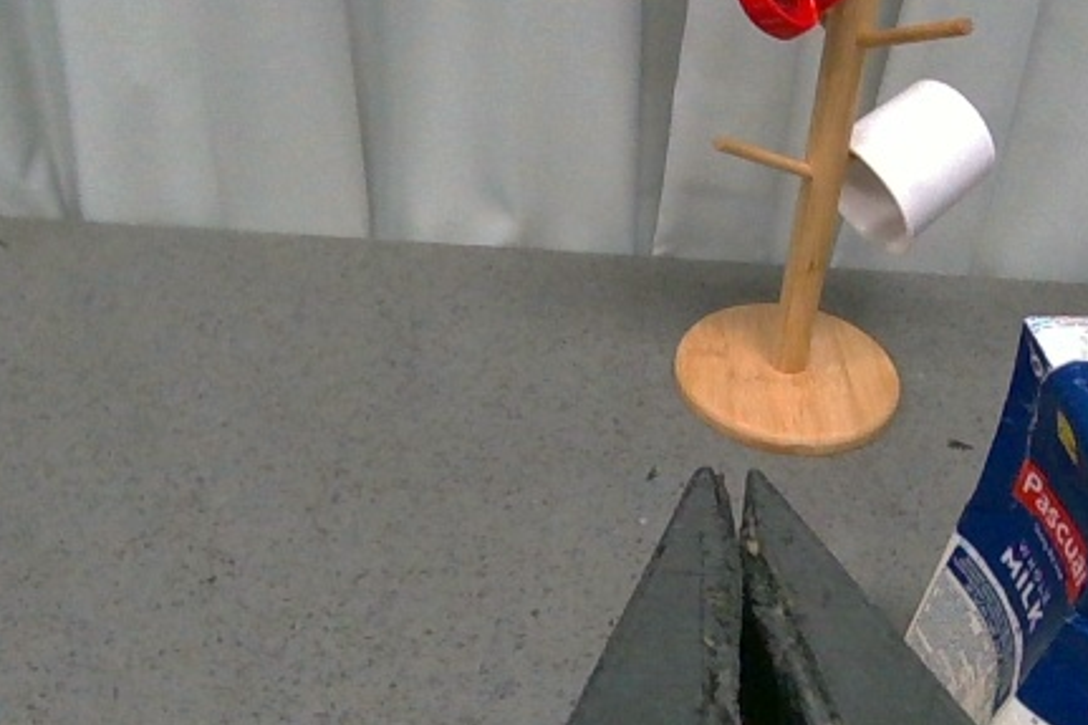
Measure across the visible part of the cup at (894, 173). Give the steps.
True size: about 9.1 cm
Edge pixels: (847, 218), (968, 103)
Size in the image = sqrt((968 - 847)^2 + (218 - 103)^2) = 167 px
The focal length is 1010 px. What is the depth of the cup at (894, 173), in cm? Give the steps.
Distance = focal length * true size / size in the image = 1010 * 9.1 / 167 = 55.0 cm
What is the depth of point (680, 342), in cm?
60.5
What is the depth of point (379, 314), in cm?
62.7
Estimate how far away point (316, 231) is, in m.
0.70
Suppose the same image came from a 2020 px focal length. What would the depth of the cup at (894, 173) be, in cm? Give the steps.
Distance = focal length * true size / size in the image = 2020 * 9.1 / 167 = 110.1 cm
